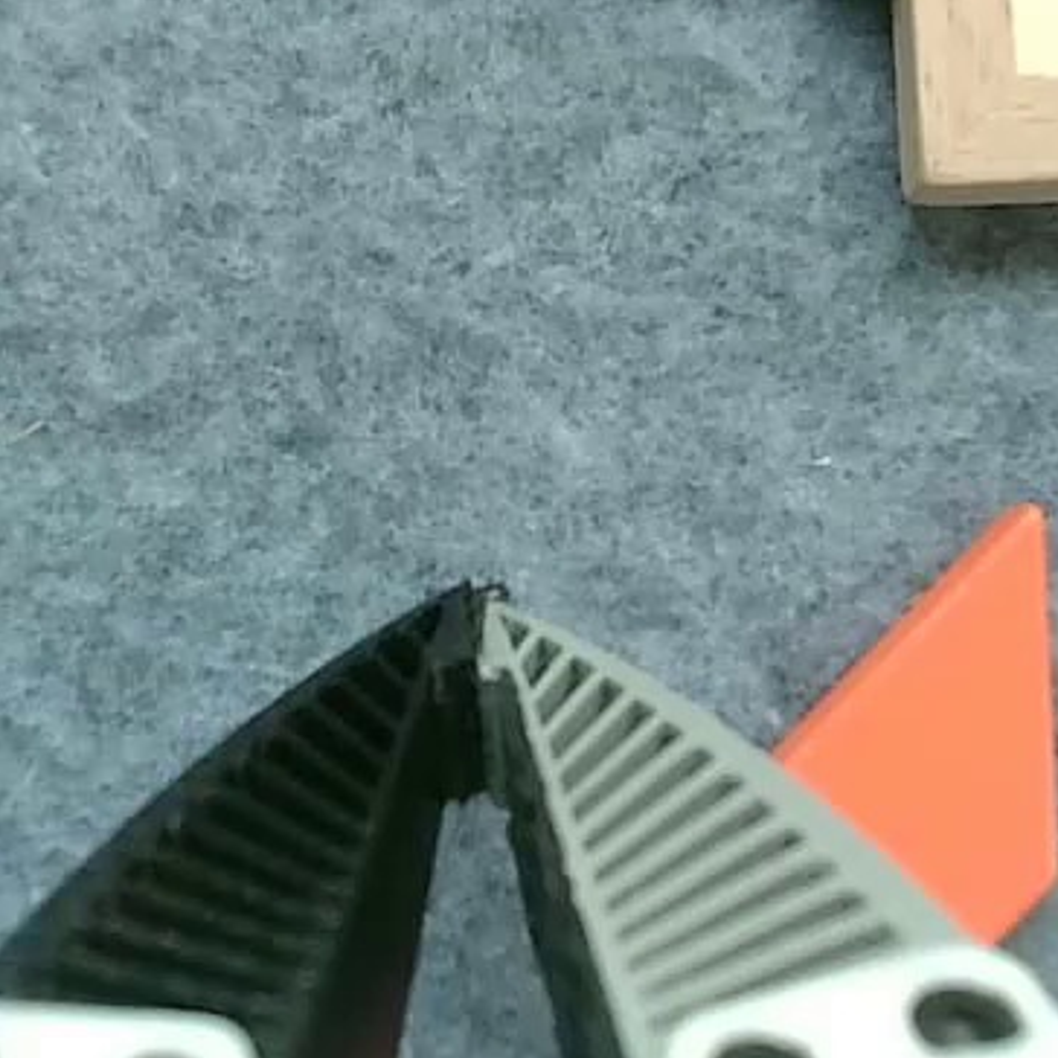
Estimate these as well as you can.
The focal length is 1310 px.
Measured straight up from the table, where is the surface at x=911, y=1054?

6 centimetres

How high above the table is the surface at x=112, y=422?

0 centimetres

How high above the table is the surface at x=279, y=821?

4 centimetres

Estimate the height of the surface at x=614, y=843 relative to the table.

4 centimetres

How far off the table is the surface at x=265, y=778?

3 centimetres

